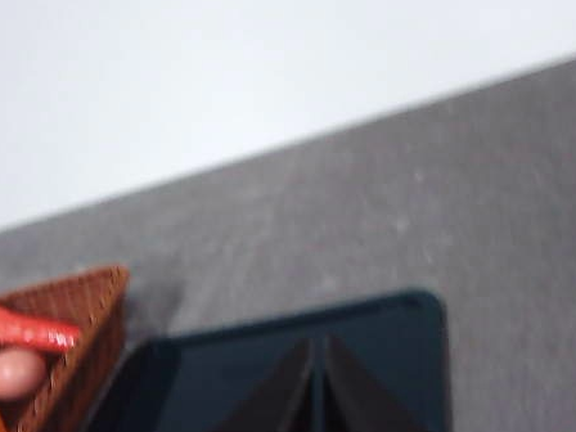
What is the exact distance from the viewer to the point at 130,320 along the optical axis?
560 mm

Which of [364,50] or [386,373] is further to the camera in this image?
[364,50]

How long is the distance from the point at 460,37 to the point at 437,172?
7.96 inches

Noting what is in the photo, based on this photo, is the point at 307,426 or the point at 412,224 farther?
the point at 412,224

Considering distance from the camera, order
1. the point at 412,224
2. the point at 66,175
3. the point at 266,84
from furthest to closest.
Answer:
the point at 66,175 → the point at 266,84 → the point at 412,224

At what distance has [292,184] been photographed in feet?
2.22

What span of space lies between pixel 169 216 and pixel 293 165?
0.560 feet

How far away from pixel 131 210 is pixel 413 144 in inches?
15.69

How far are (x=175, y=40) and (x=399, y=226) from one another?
39.7 cm

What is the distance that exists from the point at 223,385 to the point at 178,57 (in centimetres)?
46.1

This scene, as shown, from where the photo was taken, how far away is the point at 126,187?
0.86 metres

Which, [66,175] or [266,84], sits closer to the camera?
[266,84]

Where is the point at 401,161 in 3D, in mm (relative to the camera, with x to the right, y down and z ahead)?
(122, -59, 614)

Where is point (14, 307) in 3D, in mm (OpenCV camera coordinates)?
(-253, 85, 554)

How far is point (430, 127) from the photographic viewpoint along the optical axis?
0.66 m

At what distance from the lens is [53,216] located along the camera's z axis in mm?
917

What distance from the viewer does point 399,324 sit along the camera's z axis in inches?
15.94

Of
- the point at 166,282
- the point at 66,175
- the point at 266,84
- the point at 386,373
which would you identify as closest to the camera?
the point at 386,373

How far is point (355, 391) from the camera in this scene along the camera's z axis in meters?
0.09

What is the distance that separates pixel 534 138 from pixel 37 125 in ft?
2.14

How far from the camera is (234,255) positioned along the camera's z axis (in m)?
0.58

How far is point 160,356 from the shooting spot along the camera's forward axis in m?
0.49

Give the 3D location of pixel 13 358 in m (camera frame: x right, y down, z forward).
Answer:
(-0.226, 0.118, 0.493)
